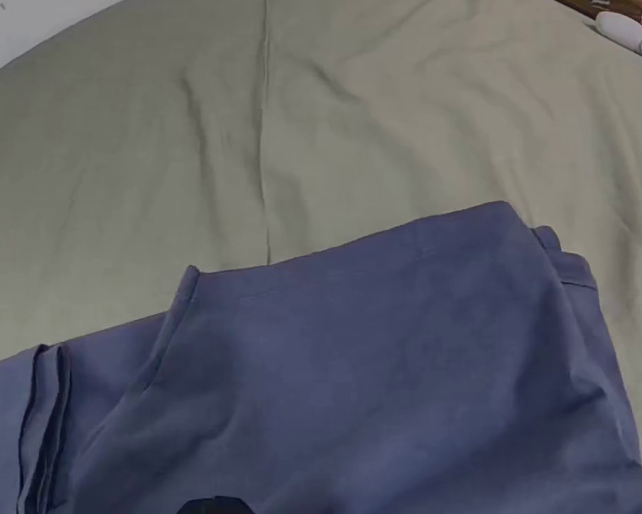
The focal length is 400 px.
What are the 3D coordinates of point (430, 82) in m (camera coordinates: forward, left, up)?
(0.310, -0.093, 0.141)

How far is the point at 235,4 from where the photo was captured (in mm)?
522

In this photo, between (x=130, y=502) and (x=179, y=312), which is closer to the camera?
(x=130, y=502)

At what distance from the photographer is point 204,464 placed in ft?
0.46

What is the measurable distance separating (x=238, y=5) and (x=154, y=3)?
0.889 ft

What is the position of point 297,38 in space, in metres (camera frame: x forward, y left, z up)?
(0.393, 0.012, 0.229)

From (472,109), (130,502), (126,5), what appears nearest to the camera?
(130,502)

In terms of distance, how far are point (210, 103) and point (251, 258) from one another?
185 mm

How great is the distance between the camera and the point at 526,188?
0.23m

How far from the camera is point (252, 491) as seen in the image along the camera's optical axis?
0.13 meters

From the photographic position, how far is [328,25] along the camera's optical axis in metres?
0.41

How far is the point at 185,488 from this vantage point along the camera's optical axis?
0.441ft

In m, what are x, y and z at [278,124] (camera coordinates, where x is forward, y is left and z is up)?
(0.292, 0.027, 0.099)

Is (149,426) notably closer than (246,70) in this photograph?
Yes

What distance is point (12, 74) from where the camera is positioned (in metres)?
0.65

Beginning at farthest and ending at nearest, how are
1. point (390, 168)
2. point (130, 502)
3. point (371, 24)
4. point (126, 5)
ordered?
point (126, 5)
point (371, 24)
point (390, 168)
point (130, 502)

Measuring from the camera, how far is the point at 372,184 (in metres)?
0.24

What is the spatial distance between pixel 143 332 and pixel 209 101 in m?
0.23

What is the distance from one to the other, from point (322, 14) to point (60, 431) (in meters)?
0.48

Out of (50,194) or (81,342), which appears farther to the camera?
(50,194)

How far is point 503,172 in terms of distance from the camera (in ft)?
0.79

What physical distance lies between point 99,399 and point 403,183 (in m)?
0.20

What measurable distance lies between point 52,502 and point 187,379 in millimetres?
88
